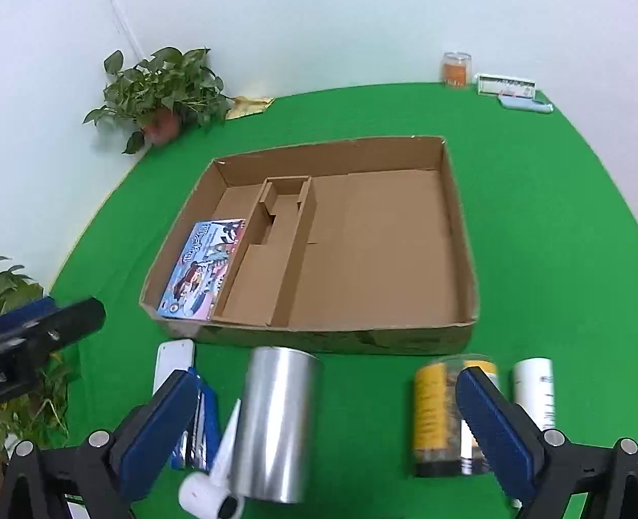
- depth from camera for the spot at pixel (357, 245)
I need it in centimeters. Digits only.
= 47
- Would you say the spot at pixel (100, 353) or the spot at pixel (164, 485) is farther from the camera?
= spot at pixel (100, 353)
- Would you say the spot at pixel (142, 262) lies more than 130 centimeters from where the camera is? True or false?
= false
